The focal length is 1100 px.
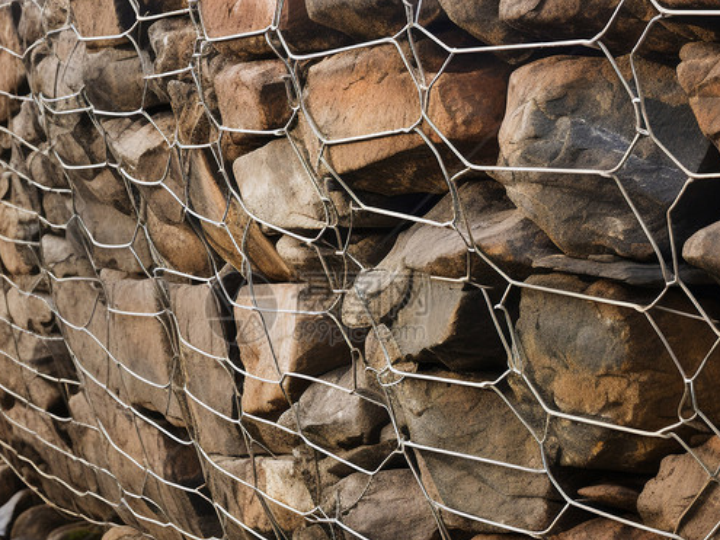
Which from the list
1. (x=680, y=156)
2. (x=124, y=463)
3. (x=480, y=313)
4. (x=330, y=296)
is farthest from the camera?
(x=124, y=463)

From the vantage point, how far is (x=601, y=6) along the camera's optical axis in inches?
66.1

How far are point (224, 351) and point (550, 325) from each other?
1149 millimetres

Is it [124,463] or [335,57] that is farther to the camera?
[124,463]

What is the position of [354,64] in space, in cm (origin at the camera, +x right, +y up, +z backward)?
(-1, 40, -218)

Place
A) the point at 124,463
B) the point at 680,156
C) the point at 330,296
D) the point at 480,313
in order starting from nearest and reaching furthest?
1. the point at 680,156
2. the point at 480,313
3. the point at 330,296
4. the point at 124,463

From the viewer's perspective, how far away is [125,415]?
339 centimetres

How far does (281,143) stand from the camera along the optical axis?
241cm

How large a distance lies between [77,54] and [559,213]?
196 centimetres

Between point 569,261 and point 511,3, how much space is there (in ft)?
1.36

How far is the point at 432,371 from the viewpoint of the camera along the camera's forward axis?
2107mm

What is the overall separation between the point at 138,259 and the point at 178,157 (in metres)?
0.47

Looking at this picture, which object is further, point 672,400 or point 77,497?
point 77,497

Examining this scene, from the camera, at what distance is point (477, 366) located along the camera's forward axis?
203 cm

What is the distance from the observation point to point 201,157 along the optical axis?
107 inches

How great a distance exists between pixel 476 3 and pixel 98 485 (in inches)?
100

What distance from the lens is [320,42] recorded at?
2.30 metres

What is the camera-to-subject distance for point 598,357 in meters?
1.75

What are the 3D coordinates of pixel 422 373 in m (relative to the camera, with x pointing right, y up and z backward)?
(0.12, -0.20, -2.11)

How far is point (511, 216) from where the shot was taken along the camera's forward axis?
1905 millimetres

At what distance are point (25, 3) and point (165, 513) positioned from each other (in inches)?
67.6

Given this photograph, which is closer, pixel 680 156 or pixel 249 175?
pixel 680 156

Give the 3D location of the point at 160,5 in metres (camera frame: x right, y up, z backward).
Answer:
(-0.53, 0.70, -2.91)
